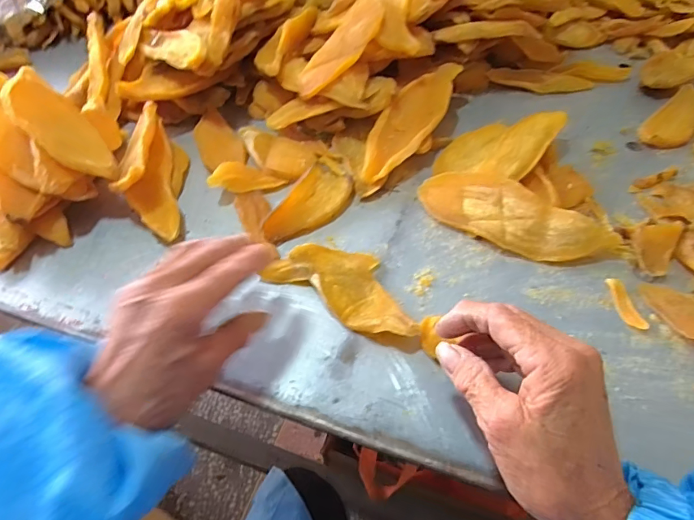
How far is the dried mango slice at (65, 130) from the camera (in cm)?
38.7
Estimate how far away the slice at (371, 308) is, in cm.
34.3
